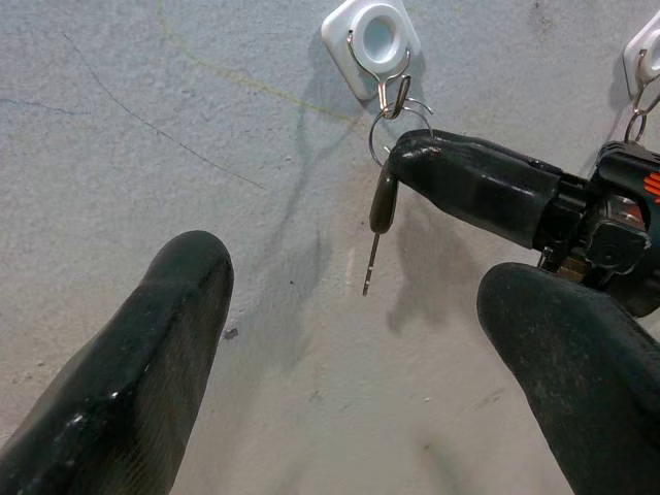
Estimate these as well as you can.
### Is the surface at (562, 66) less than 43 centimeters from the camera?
yes

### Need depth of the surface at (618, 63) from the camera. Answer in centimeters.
27.5

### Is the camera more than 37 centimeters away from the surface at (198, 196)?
no

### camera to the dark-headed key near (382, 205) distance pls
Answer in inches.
8.0

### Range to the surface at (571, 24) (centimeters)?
24.8

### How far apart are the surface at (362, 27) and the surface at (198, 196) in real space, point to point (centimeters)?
11.0

